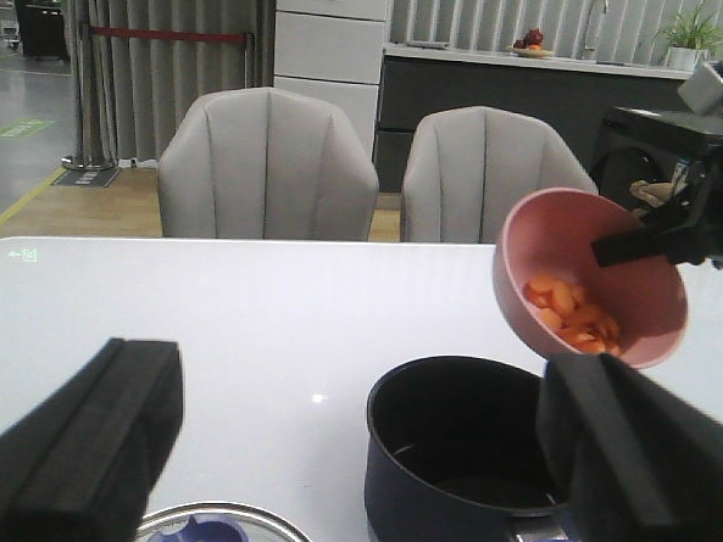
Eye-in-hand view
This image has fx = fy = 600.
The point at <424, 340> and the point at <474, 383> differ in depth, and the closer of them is the point at <474, 383>.
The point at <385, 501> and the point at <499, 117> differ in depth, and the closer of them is the point at <385, 501>.
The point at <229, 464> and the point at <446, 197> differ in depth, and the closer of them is the point at <229, 464>.
